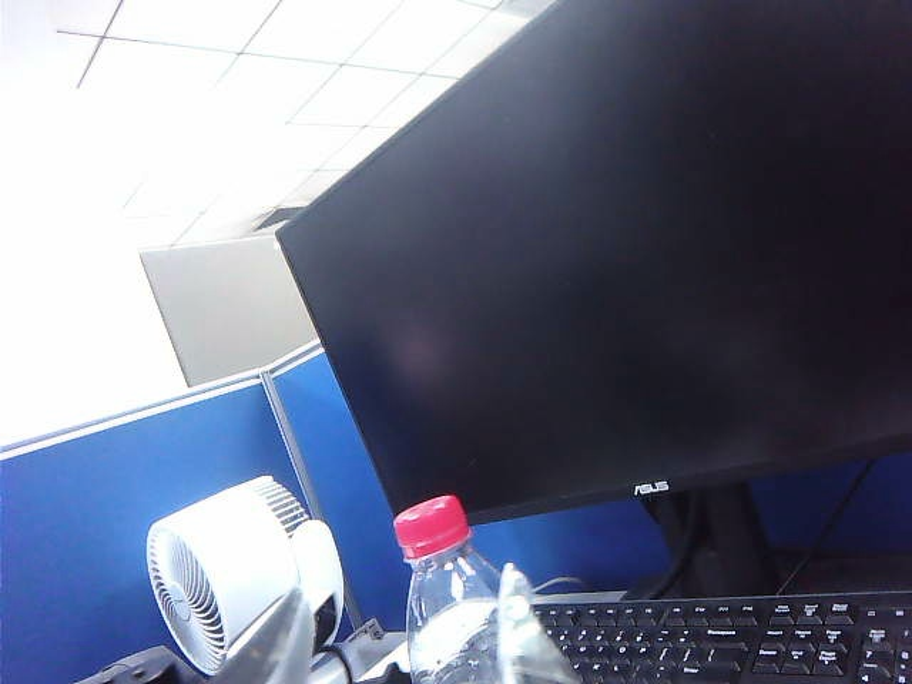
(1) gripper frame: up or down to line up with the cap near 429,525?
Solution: Down.
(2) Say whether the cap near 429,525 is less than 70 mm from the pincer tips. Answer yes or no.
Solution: No.
